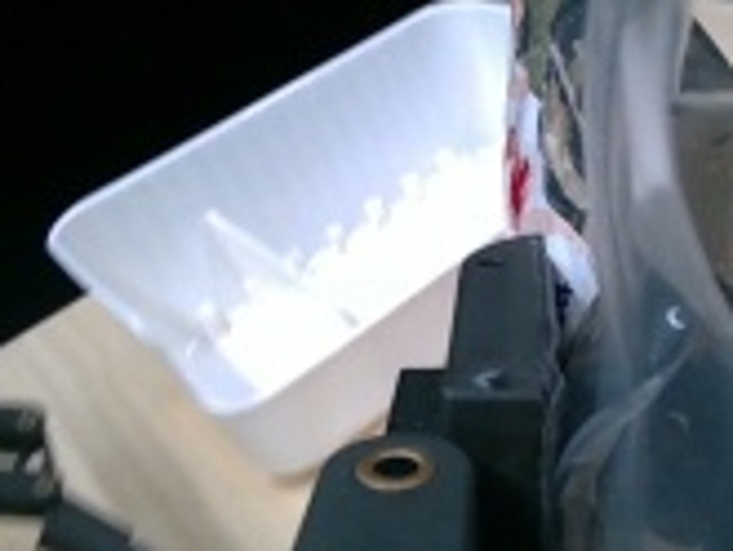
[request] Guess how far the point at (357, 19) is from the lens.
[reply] Estimated at 1250 mm.
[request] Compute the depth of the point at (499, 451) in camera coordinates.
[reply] Roughly 79 mm from the viewpoint.
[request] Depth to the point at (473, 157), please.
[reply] Its depth is about 545 mm.
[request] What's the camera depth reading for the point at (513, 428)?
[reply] The camera is 79 mm from the point at (513, 428).
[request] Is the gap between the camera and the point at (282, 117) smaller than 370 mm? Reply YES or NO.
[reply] NO
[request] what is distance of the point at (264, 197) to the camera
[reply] That's 489 mm.
